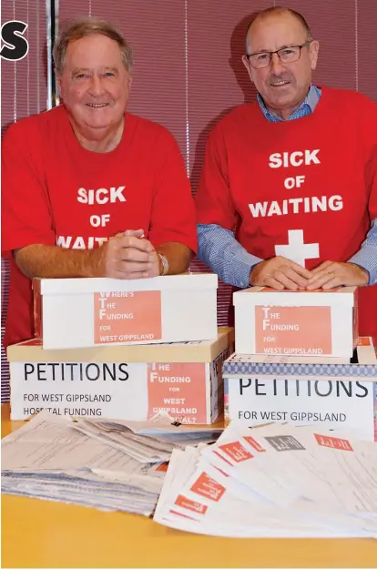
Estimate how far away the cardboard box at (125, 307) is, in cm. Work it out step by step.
Opposite edges: (33, 314), (216, 308)
Real span ≈ 36.0 cm
Apparent span = √((216 − 33)² + (314 − 308)²) = 183 px
Focal length ≈ 680 px
Depth = focal length × real span / apparent span = 680 × 36.0 / 183 = 133.8 cm
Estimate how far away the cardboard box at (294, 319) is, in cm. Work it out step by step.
Opposite edges: (234, 322), (356, 324)
Real span ≈ 23.3 cm
Apparent span = √((356 − 234)² + (324 − 322)²) = 122 px
Depth = focal length × real span / apparent span = 680 × 23.3 / 122 = 129.9 cm
